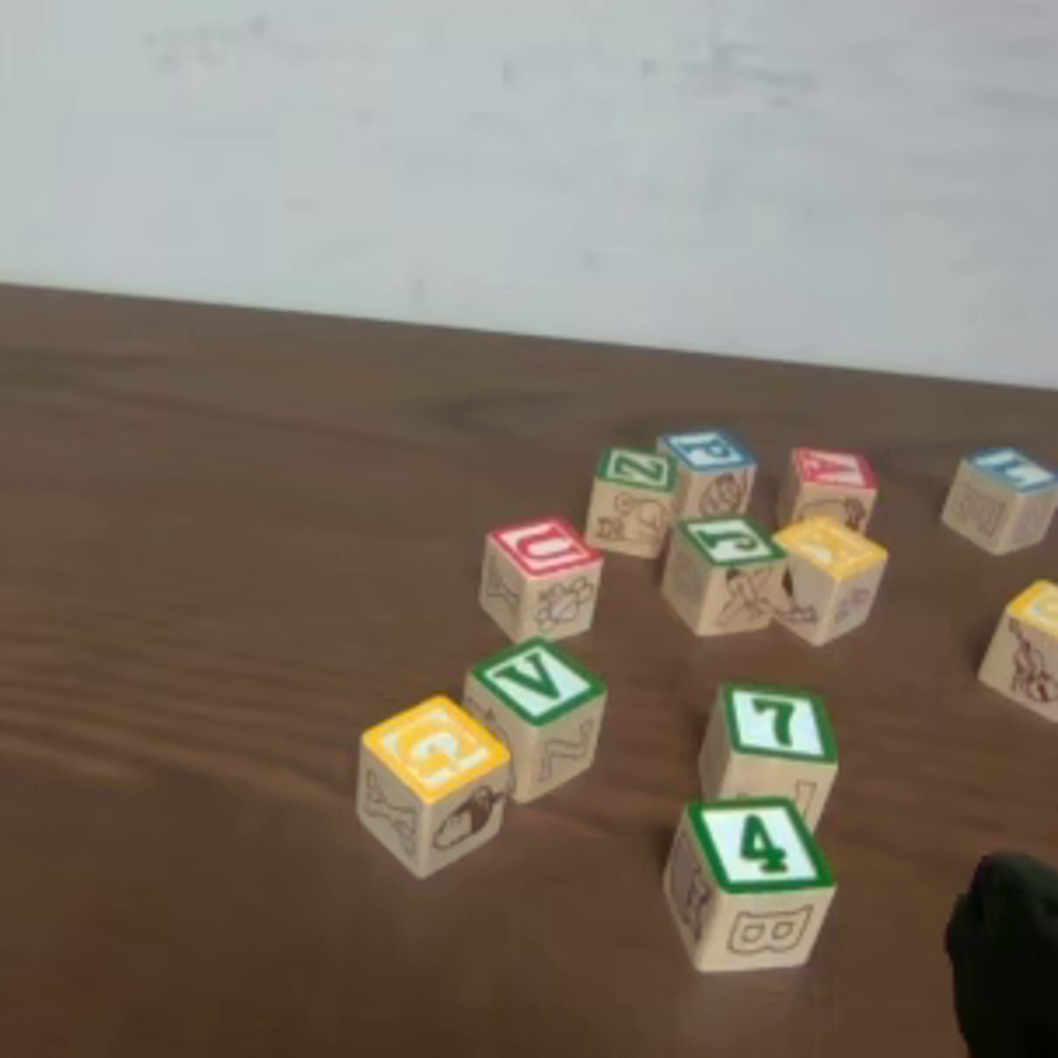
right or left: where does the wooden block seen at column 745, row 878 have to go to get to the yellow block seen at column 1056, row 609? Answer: Right.
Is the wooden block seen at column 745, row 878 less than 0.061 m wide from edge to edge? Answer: Yes.
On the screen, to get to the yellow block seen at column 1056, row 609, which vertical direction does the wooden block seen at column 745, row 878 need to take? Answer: Up.
